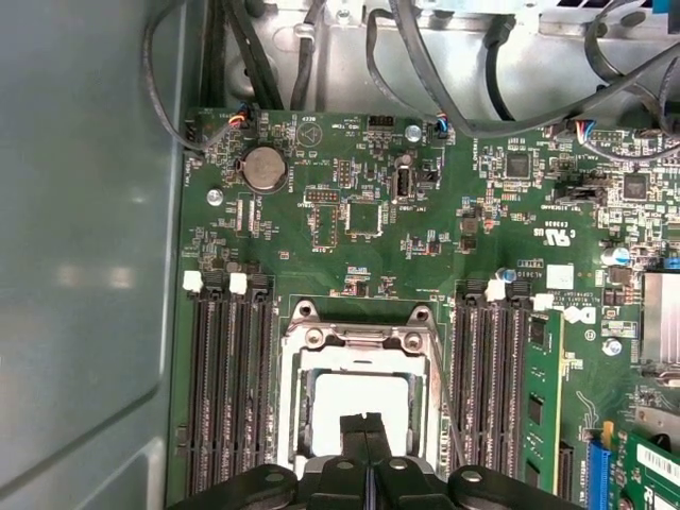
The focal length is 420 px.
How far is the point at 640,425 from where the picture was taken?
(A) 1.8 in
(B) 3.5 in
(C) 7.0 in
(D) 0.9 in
(C)
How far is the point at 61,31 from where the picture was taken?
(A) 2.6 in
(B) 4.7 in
(B)
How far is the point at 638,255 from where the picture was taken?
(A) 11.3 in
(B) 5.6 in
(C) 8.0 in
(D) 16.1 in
(C)
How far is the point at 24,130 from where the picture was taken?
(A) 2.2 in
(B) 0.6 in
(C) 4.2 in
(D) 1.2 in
(C)
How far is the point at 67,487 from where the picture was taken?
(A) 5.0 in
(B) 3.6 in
(A)
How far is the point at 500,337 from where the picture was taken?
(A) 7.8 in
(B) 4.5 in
(A)
